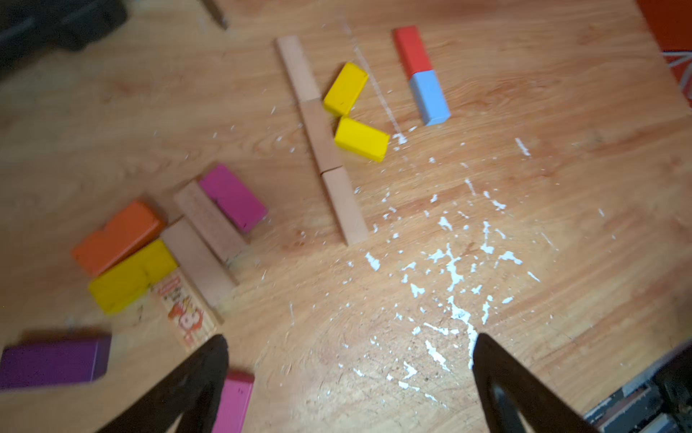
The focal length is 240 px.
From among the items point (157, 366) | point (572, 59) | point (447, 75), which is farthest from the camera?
point (572, 59)

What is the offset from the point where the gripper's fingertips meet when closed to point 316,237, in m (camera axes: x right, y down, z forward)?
(-0.034, -0.023, 0.154)

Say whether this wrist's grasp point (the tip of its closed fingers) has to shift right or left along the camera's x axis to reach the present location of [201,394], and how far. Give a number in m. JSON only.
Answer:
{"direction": "left", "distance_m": 0.051}

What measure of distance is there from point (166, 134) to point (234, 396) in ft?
0.765

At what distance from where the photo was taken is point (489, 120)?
321mm

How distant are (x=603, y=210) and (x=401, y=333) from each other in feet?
1.080

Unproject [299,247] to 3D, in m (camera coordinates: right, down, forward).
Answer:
(-0.051, 0.036, 0.244)

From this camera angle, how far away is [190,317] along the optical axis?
0.662 feet

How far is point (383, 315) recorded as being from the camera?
248mm

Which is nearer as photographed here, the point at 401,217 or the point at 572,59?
the point at 401,217

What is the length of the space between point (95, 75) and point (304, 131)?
0.672 ft

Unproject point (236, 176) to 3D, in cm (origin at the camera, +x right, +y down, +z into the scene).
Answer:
(-11.5, -3.0, 24.5)

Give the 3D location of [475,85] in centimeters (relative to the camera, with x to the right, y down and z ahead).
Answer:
(16.9, -15.6, 32.7)

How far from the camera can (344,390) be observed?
0.227 m

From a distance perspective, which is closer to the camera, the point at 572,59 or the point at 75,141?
the point at 75,141

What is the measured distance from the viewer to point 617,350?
29.6 centimetres

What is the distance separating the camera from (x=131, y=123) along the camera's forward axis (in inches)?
9.23

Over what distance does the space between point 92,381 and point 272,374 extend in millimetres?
131

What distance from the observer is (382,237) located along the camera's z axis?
0.863 ft

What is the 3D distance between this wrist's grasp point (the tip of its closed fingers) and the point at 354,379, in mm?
170

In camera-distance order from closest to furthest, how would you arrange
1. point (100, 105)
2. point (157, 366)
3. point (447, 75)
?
point (157, 366) → point (100, 105) → point (447, 75)

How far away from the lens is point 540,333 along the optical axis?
0.279 m

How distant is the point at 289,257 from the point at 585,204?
0.392m

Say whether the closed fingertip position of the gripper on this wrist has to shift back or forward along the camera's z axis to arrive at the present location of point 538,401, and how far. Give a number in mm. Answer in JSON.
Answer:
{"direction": "back", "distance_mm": 31}

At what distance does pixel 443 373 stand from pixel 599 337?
8.34 inches

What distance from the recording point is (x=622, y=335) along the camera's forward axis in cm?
30.1
